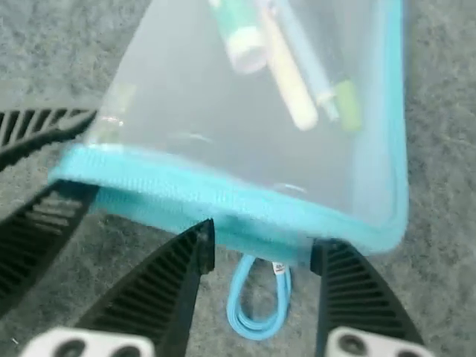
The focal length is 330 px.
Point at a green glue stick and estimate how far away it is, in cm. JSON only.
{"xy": [236, 18], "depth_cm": 18.5}
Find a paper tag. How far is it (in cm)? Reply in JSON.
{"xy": [277, 271], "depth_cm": 21.7}
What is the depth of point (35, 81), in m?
0.21
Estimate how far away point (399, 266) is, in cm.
22.4
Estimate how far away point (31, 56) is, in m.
0.20
